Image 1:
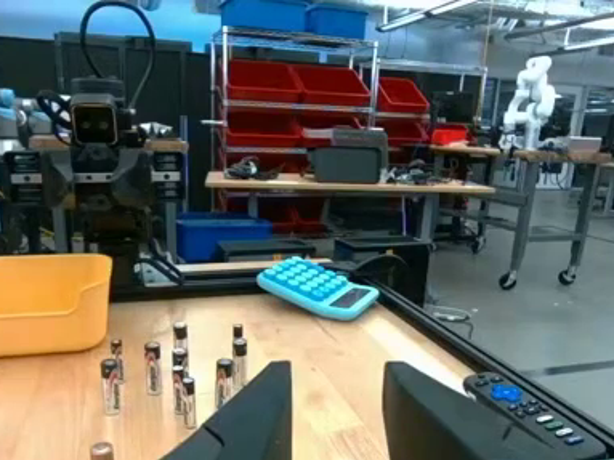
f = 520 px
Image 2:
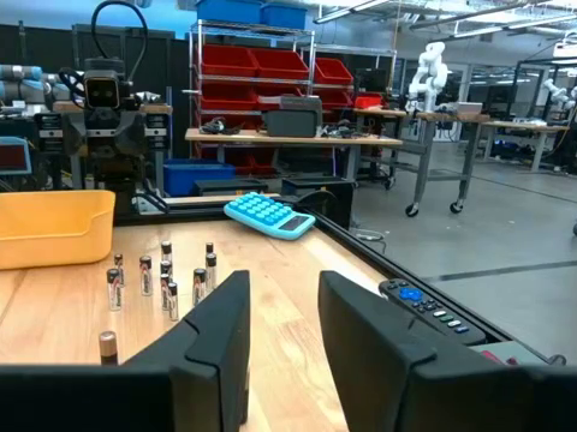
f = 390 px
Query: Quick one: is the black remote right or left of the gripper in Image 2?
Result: right
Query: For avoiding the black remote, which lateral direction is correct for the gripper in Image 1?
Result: left
